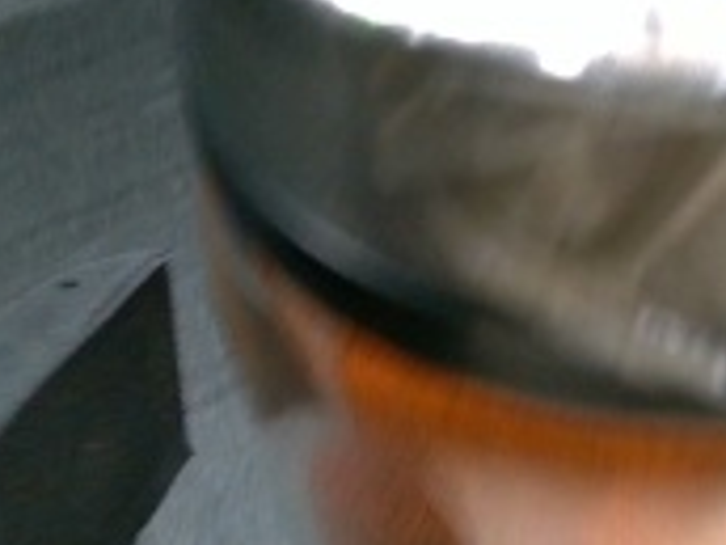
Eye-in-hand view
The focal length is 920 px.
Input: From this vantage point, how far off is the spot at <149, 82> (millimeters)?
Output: That's 574 mm.
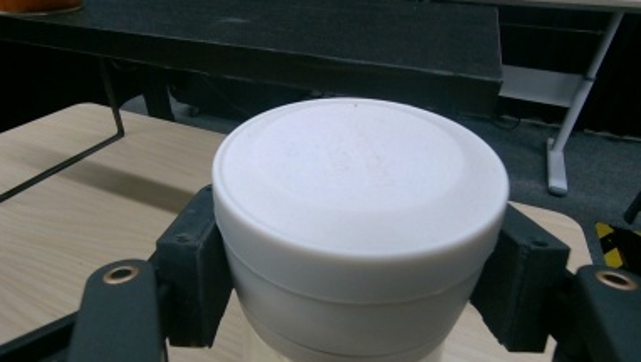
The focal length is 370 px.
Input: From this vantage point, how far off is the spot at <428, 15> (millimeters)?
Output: That's 261 mm.
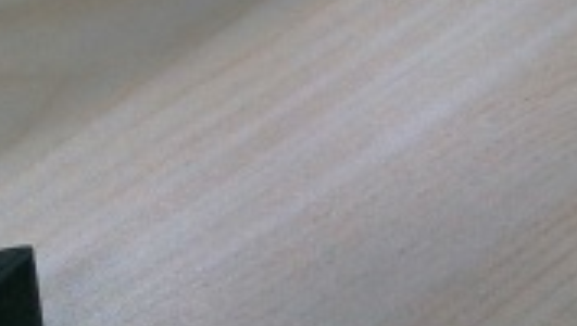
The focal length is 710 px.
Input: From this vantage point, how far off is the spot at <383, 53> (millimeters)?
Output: That's 186 mm.
